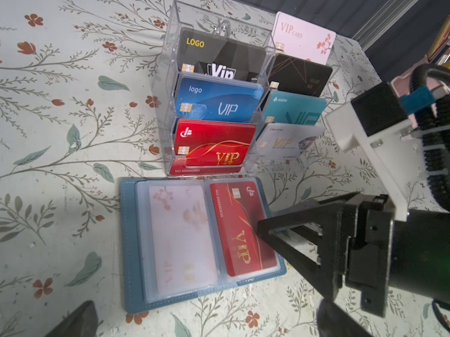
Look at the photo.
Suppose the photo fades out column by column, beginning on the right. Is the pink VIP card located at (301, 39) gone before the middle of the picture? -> yes
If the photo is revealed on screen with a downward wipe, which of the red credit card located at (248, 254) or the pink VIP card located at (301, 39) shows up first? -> the pink VIP card
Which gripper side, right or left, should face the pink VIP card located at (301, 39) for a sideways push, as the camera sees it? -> right
